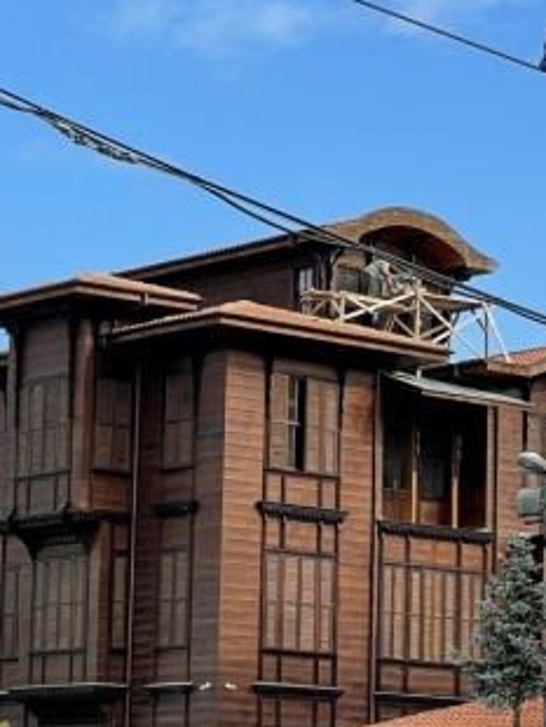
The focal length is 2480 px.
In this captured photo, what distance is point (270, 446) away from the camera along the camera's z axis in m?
58.7

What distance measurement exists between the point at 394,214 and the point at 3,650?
48.7ft

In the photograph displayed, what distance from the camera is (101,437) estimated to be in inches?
2369

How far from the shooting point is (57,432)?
60.7 m

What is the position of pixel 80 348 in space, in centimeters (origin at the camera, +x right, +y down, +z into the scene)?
(-462, -36, 5997)

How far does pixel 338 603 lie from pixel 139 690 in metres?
5.22

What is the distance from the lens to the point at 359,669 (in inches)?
2362

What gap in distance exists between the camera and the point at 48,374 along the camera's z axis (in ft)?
200

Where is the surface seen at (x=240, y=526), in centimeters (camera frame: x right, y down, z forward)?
(-77, 379, 5775)

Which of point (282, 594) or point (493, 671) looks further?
point (282, 594)

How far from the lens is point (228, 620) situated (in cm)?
5702

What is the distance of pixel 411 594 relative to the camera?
61.4m

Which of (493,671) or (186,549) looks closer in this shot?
(493,671)

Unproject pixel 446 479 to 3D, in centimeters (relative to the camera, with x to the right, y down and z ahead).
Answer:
(447, 299, 6392)

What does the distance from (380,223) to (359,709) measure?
12.4 metres

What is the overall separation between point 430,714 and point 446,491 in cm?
975

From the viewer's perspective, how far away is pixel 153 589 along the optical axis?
59.1 m

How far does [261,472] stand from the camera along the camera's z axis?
191ft

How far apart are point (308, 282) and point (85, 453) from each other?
7833mm

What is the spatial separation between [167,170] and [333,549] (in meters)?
43.9

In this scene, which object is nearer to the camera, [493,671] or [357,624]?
[493,671]
